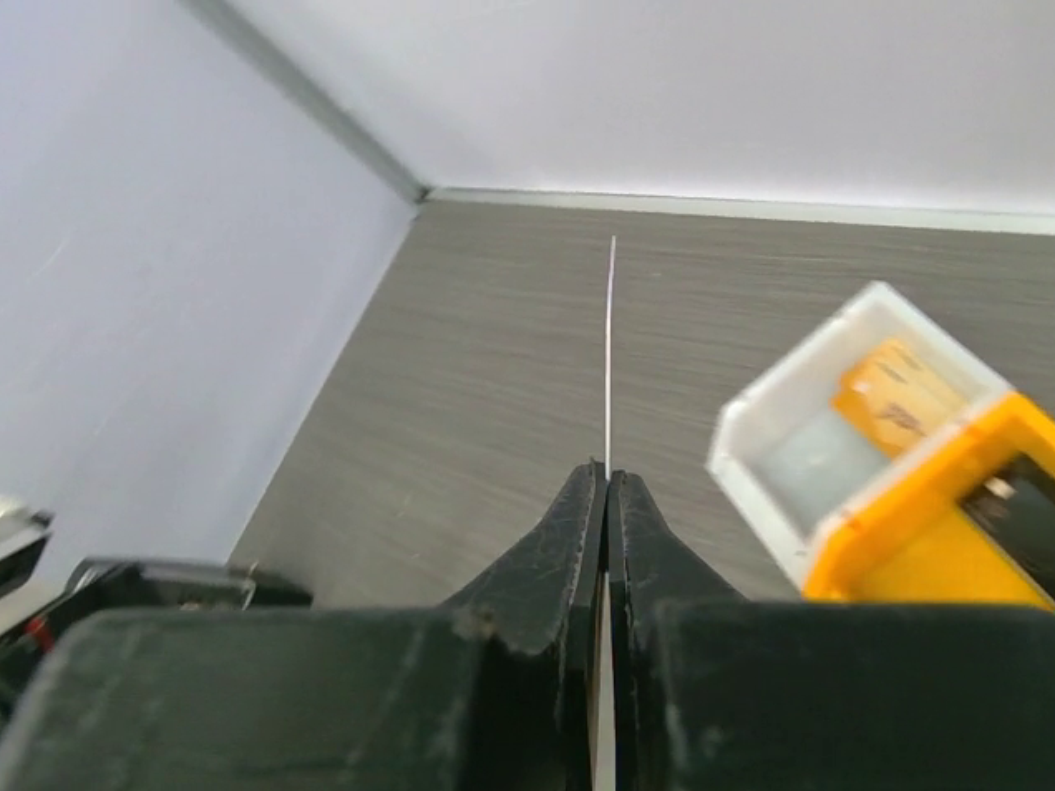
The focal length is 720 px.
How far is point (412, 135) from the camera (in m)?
0.89
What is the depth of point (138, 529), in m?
0.84
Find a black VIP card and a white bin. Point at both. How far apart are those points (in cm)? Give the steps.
Black VIP card: at (1047, 531), depth ≈ 43.4 cm
White bin: at (798, 468), depth ≈ 55.1 cm
Offset across the image ≈ 12.7 cm
Depth offset = 55.1 − 43.4 = 11.7 cm
Distance = √(offset across the image² + depth offset²) = √(12.7² + 11.7²) = 17.3 cm
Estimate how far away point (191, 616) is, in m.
0.03
